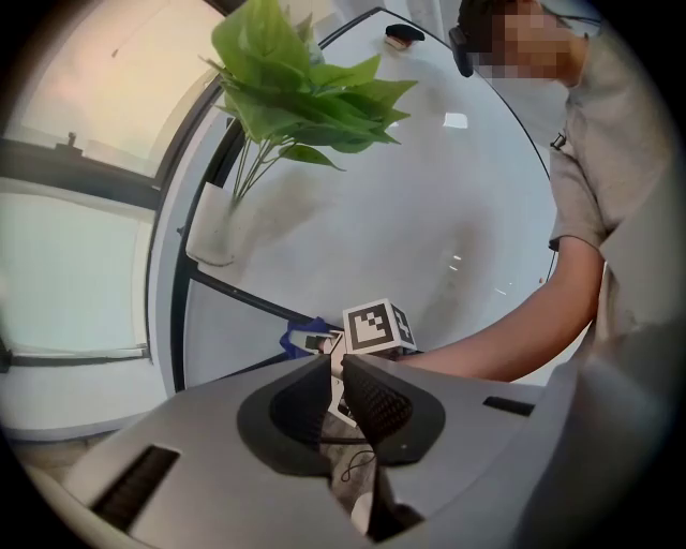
**Tell me the distance between the camera and the spot at (254, 194). Measure in cm.**
about 22.0 centimetres

**Tell me the distance between the camera and the spot at (303, 255). Measure in cm.**
about 25.8 centimetres

**Tell me the distance between the camera and the spot at (447, 246). Measure in cm.**
about 30.0 centimetres

**Tell me the distance between the camera and the spot at (253, 298). Measure in cm.**
about 25.9 centimetres

**Tell me the distance between the camera and the spot at (285, 222). Measure in cm.**
about 24.0 centimetres

**Tell me the distance between the camera and the spot at (443, 236). Measure in cm.**
about 29.3 centimetres

